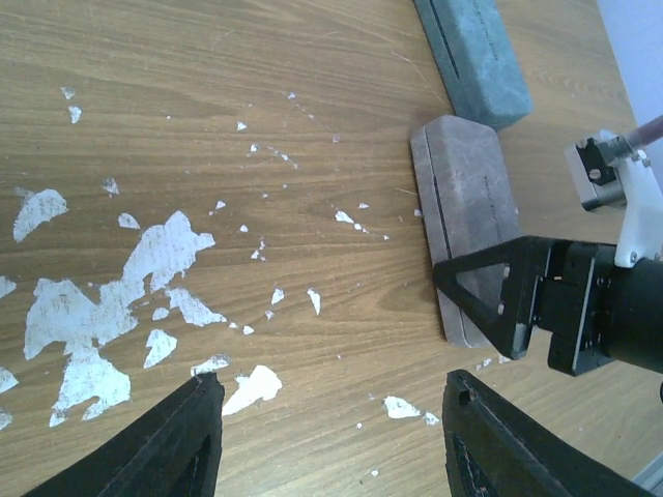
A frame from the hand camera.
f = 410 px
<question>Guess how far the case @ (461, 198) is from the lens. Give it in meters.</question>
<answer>0.270 m</answer>
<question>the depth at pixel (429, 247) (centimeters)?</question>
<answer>29.6 cm</answer>
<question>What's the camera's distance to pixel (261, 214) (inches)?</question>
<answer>9.2 in</answer>
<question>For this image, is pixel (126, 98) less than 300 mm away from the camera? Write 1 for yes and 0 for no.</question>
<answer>1</answer>
